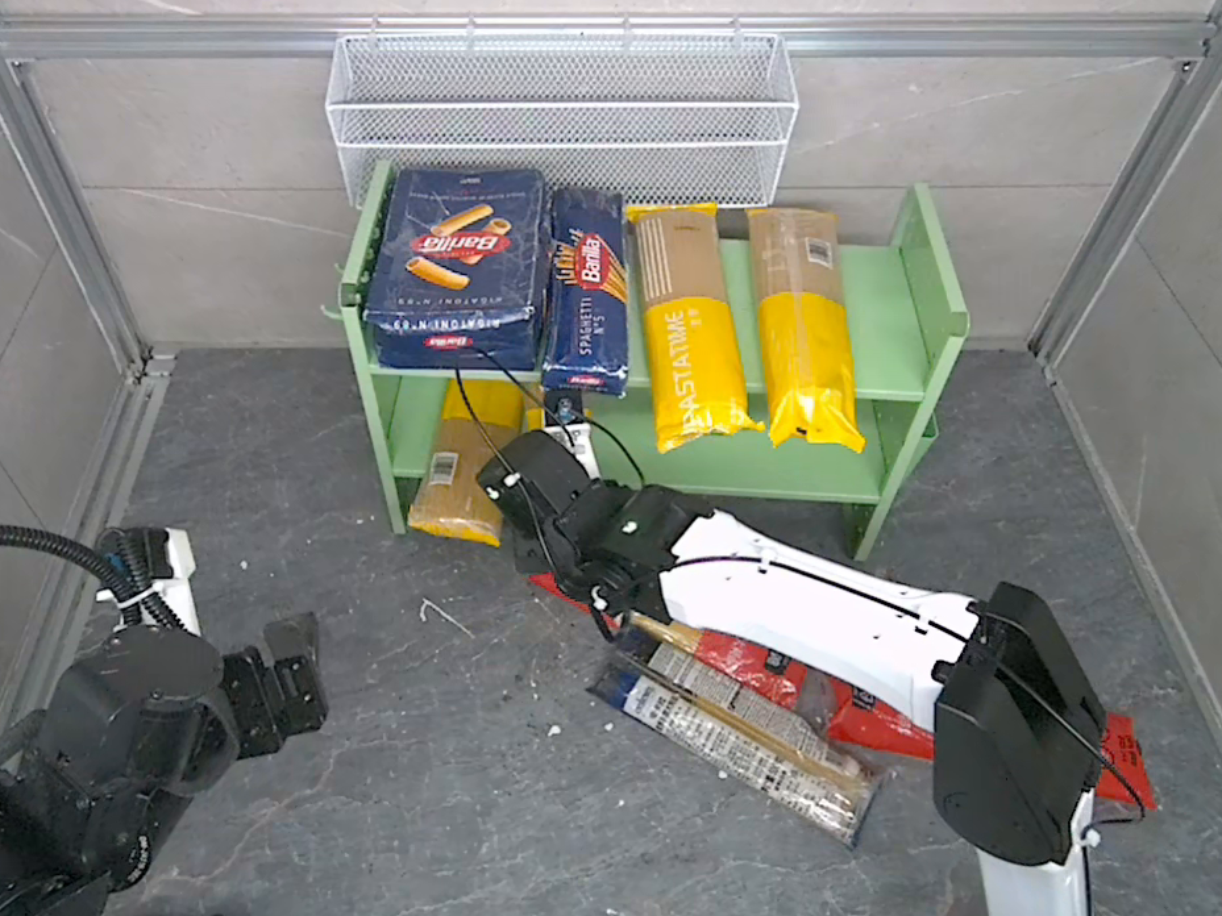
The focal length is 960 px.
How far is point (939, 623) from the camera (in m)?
0.514
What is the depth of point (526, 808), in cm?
86.5
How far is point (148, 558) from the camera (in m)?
0.525
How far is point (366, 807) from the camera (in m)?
0.871
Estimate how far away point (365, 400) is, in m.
0.869
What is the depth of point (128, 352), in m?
1.239
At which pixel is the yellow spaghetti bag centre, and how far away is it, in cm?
(810, 365), 80.0 cm
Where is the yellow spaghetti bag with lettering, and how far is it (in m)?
(699, 383), 0.787 m
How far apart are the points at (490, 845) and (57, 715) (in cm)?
51.1
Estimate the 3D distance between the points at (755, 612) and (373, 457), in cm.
47.3
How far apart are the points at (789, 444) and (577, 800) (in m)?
0.378
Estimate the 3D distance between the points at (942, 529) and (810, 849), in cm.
39.4
